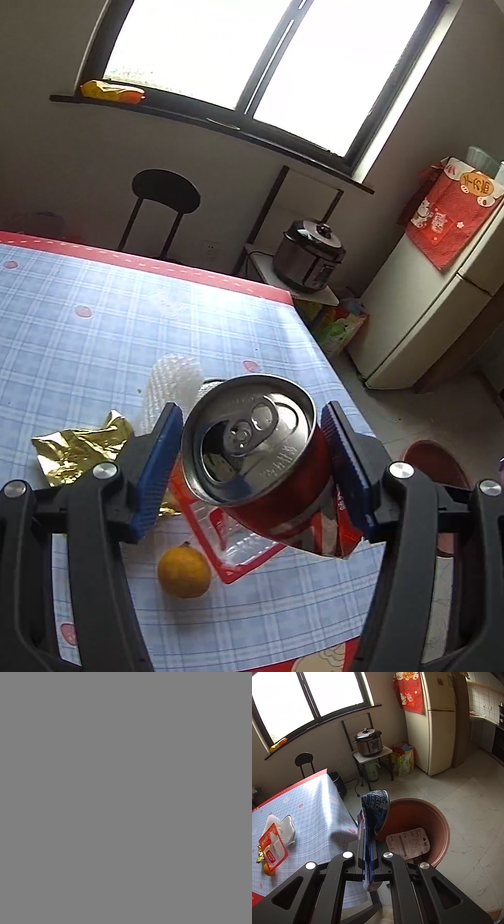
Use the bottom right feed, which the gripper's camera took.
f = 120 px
The paper at x=407, y=842 lies at roughly 41.7 centimeters from the camera.
Along the camera's viewing axis, pixel x=379, y=707 is 118.0 centimeters out.
Of the brown bin at x=440, y=819 and pixel x=280, y=808, the one with the larger depth is pixel x=280, y=808.
Weighing pixel x=381, y=806 against pixel x=447, y=778 for camera distance, the nearer is pixel x=381, y=806.
The distance between the lens and pixel x=444, y=790 is 127.9 centimeters.
